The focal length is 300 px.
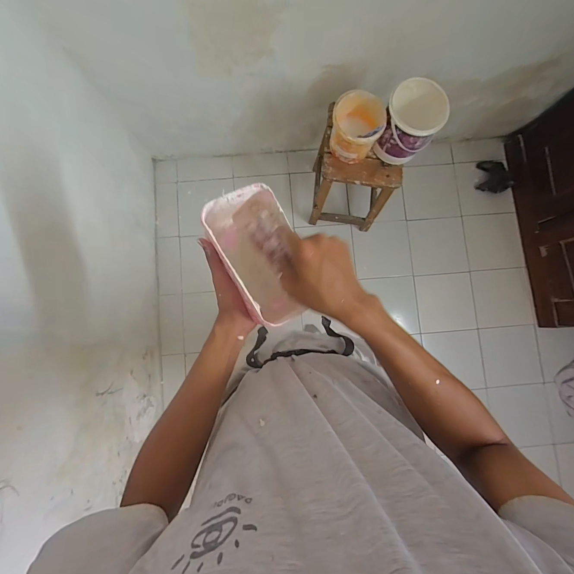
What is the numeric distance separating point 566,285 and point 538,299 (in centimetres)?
14.4

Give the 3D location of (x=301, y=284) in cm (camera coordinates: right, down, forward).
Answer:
(1.6, -0.3, 34.0)

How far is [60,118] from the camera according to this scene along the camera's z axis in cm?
88.6

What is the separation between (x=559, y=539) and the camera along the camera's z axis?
0.217m

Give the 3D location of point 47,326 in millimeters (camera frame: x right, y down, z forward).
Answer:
(-639, 106, 792)

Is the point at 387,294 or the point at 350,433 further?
the point at 387,294

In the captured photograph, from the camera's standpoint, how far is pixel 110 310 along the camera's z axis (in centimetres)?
106.4

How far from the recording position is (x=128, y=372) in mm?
1149

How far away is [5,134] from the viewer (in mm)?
698

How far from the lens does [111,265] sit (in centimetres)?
108.2

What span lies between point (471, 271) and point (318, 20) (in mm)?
1299

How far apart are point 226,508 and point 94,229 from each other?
105.3 cm

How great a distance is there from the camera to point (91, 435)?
921 millimetres

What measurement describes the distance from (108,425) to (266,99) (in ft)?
4.433

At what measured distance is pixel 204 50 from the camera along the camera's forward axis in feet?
3.460

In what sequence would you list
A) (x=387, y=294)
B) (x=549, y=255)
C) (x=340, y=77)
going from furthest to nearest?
1. (x=387, y=294)
2. (x=549, y=255)
3. (x=340, y=77)

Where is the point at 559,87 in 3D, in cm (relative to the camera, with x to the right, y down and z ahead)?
(114.9, -84.2, 125.4)

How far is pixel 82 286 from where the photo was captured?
92.8cm

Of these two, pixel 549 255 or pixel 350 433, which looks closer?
pixel 350 433

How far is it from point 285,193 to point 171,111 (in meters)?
0.616

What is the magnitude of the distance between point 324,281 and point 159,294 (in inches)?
53.20

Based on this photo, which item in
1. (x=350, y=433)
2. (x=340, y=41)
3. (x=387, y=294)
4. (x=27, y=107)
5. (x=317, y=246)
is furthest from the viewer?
(x=387, y=294)

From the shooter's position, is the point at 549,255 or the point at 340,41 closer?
the point at 340,41
